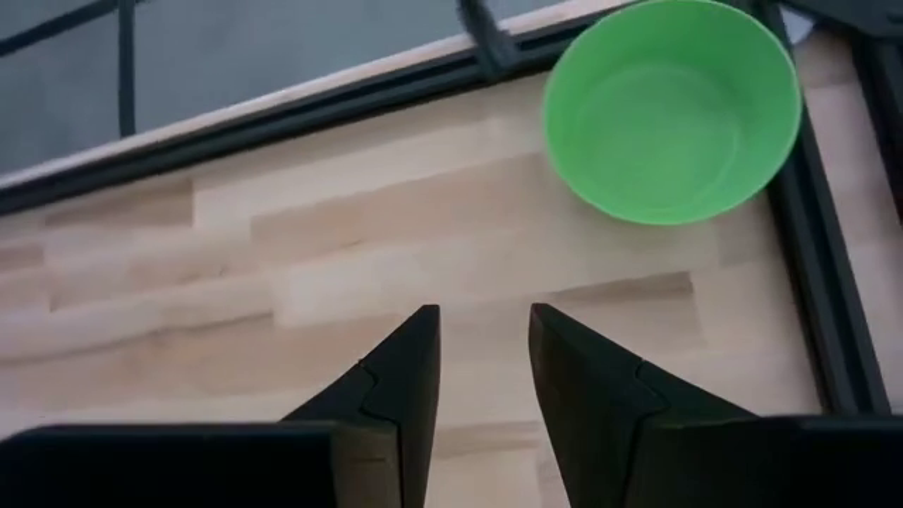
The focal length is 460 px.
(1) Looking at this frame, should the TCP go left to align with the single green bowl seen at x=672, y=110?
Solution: No.
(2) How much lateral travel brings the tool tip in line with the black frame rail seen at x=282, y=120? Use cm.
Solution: 13.8 cm to the left.
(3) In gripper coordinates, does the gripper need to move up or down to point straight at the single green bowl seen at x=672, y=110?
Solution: Up.
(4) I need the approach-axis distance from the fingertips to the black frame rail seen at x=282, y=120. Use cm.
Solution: ~26.4 cm.
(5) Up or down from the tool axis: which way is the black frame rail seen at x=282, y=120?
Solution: Up.
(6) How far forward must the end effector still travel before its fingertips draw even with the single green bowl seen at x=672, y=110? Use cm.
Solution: ~19.0 cm.
